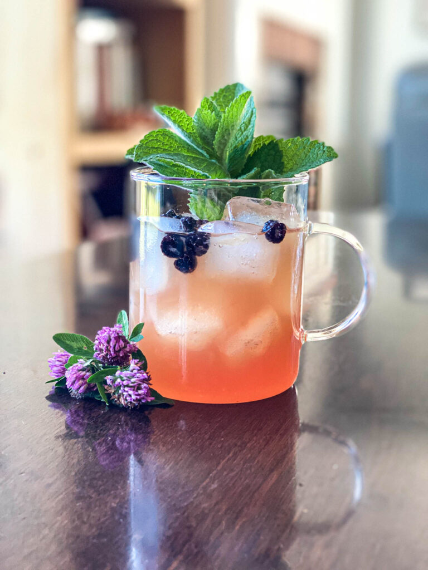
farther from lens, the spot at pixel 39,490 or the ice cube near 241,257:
The ice cube near 241,257.
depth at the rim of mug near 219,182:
43.2 cm.
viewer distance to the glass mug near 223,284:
44.6 cm.
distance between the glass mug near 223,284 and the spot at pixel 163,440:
7.4 cm.
